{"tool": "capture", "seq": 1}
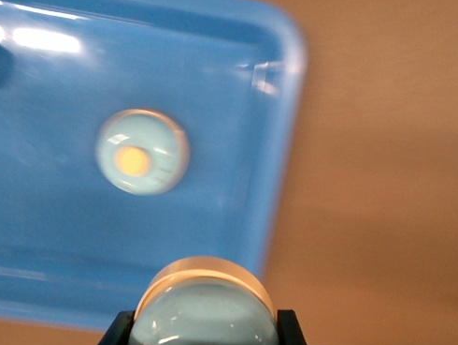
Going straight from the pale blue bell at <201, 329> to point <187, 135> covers 18.7 centimeters.
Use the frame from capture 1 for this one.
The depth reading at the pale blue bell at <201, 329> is 12.0 centimeters.
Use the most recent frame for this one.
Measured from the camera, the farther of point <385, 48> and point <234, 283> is point <385, 48>.
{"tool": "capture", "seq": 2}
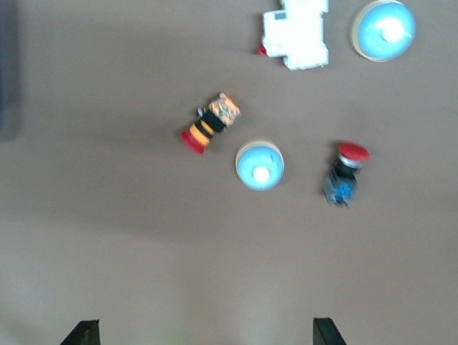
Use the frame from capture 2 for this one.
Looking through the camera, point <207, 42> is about 43.6 centimeters away.
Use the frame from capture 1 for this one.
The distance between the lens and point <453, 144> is 29.3 centimeters.
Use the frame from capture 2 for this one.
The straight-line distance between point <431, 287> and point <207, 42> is 50.7 centimeters.
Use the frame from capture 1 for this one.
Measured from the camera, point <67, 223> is 30.2 centimeters away.
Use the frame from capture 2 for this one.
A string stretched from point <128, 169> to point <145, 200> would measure 5.2 centimeters.
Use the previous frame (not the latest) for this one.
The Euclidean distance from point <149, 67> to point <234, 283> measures 19.3 centimeters.
